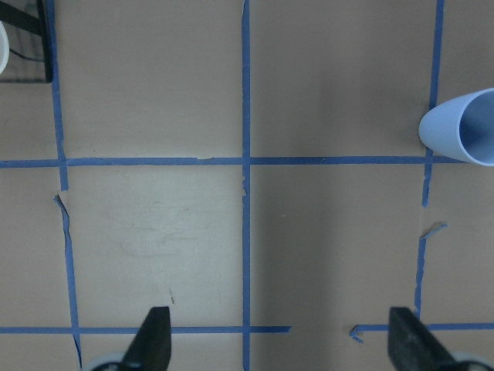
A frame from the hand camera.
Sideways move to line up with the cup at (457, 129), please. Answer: right: 0.195 m
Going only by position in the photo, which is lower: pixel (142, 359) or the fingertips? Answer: pixel (142, 359)
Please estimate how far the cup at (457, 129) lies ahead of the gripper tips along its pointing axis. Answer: 0.211 m
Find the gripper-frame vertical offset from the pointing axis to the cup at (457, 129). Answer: up: 0.092 m
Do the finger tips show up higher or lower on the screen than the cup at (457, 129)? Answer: lower
